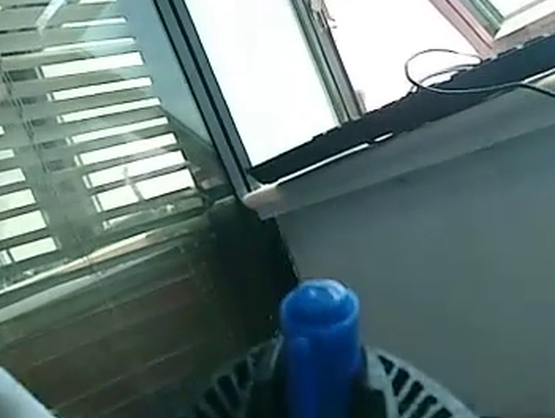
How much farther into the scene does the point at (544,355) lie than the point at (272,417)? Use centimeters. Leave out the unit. 44.5
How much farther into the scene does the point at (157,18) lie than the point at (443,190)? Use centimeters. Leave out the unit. 19.2
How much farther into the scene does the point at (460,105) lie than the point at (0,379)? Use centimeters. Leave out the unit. 33.4
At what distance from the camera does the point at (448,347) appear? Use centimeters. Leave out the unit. 65.2
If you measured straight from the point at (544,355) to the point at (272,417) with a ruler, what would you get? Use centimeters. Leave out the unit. 50.3
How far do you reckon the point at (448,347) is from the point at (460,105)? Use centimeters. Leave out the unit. 26.7
